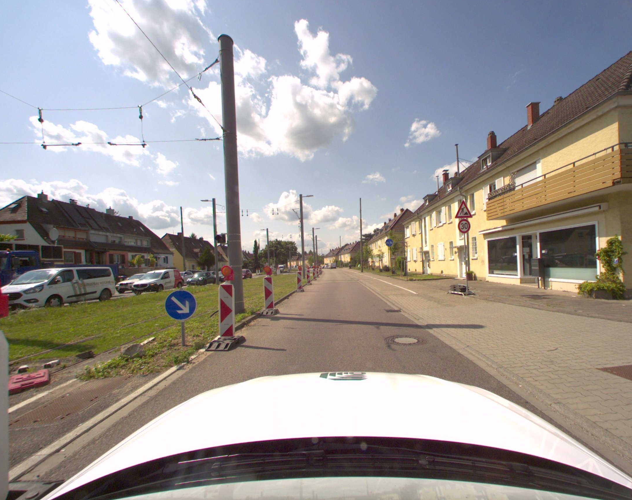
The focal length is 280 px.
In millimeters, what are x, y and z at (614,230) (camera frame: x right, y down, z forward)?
(9910, -634, 8566)

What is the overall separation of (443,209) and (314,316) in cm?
1876

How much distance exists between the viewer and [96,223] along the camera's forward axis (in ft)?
143

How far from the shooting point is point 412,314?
7.91 meters

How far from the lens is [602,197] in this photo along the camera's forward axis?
29.4 feet

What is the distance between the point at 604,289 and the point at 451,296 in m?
4.66

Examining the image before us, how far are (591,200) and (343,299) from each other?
9.89 meters

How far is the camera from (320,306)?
411 inches

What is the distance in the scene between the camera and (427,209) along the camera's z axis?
26.2 meters

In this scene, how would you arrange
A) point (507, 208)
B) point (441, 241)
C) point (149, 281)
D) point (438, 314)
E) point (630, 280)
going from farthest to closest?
1. point (441, 241)
2. point (149, 281)
3. point (507, 208)
4. point (630, 280)
5. point (438, 314)

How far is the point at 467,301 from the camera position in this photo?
9.46m

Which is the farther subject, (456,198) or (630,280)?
(456,198)

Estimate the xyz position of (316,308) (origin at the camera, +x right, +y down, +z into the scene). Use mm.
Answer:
(79, 2071, 10058)

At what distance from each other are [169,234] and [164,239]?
193 cm

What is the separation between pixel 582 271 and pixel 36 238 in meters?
46.4

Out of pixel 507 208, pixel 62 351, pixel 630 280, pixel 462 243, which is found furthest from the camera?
pixel 462 243

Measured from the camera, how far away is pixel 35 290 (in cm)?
1349

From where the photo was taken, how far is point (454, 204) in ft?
67.8

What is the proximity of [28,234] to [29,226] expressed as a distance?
32.9 inches

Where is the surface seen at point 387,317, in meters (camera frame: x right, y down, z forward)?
(2.09, 1.90, 7.84)

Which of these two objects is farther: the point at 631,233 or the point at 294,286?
the point at 294,286

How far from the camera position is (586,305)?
7633mm

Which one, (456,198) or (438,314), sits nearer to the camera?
(438,314)
